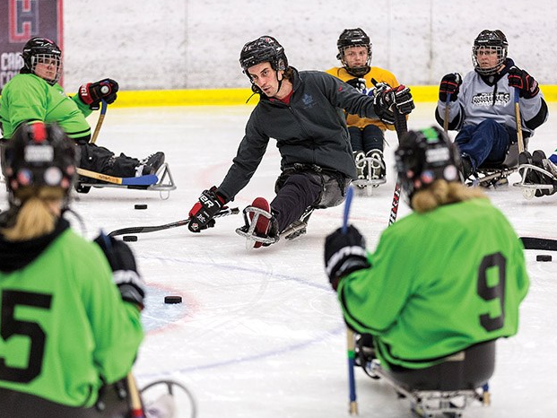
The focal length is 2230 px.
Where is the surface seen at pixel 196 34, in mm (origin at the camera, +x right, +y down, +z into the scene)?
(-749, -1602, 20458)

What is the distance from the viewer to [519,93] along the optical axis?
41.6 feet

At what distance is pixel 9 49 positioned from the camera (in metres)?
19.4

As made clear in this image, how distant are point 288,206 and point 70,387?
554 cm

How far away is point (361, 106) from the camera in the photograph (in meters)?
9.58

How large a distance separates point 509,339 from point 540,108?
6088 mm

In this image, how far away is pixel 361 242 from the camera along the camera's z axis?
4.93 meters

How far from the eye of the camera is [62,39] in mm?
20041

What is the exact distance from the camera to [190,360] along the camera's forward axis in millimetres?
6282

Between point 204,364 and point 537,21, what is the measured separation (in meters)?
14.6

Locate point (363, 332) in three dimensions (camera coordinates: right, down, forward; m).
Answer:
(0.19, 0.27, 4.85)

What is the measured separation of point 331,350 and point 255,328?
573mm

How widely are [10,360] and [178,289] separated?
432 centimetres

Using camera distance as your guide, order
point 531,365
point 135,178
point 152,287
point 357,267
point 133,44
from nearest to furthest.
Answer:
point 357,267
point 531,365
point 152,287
point 135,178
point 133,44

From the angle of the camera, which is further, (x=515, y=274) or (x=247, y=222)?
(x=247, y=222)

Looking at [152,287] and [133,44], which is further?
[133,44]

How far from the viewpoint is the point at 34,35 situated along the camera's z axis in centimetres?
1974

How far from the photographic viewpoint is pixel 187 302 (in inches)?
304

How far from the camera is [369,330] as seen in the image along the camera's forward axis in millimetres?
4772

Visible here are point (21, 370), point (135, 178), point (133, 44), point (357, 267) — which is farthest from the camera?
point (133, 44)

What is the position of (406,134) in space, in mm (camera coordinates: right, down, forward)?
(272, -157, 4726)

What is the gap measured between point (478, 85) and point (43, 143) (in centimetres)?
926

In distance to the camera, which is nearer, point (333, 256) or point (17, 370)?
point (17, 370)
